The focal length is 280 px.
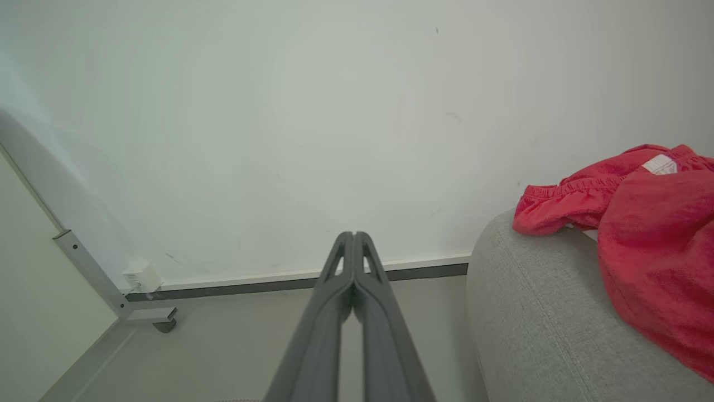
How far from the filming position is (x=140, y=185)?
0.745 m

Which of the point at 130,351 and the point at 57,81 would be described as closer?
the point at 57,81

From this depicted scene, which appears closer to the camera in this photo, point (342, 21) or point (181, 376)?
point (342, 21)

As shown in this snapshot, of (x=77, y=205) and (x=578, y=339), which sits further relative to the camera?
(x=77, y=205)

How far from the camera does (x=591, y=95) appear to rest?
50.3 cm

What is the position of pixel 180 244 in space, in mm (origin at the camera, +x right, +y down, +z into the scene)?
(-544, 67, 836)

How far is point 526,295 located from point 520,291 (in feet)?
0.035

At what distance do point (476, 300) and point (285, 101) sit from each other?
533mm

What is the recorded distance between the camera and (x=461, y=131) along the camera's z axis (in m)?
0.570

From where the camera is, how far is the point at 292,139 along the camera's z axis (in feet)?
2.054

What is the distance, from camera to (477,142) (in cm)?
57.7

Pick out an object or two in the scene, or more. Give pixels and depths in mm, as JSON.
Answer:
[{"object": "seat", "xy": [535, 324], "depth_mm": 263}]

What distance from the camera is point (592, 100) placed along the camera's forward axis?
0.506 meters

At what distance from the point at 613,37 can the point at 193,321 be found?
4.018 feet

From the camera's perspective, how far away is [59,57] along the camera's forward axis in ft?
1.933

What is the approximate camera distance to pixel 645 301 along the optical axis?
186 millimetres

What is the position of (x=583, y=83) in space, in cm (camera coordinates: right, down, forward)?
(42.9, -26.2, 49.5)

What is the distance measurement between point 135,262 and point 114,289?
0.139 m
